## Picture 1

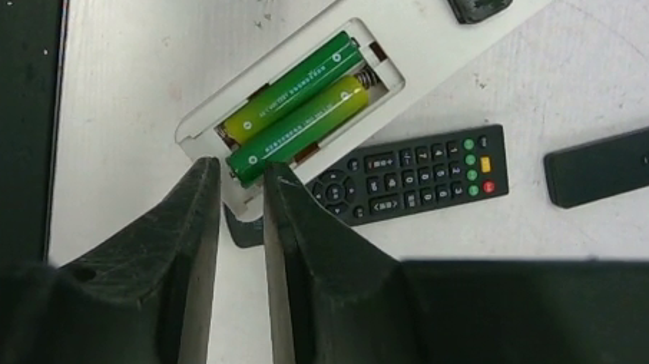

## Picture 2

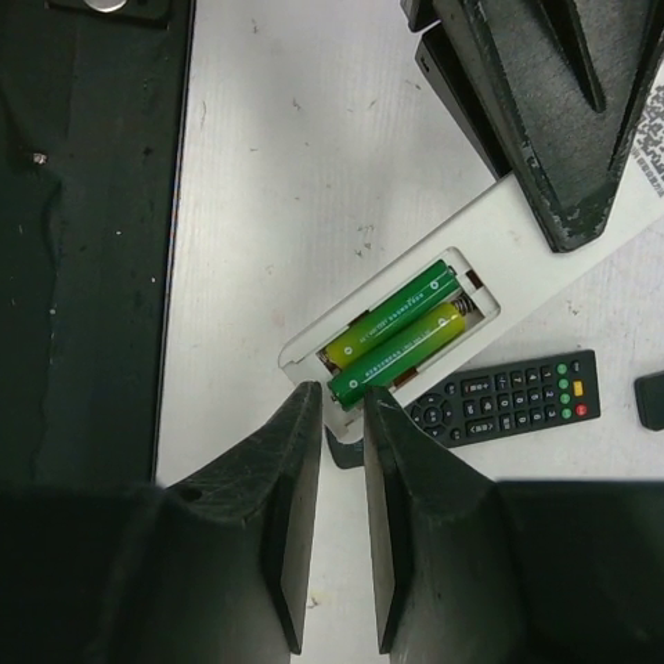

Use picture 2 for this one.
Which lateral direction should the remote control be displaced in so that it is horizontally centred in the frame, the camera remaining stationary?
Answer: left
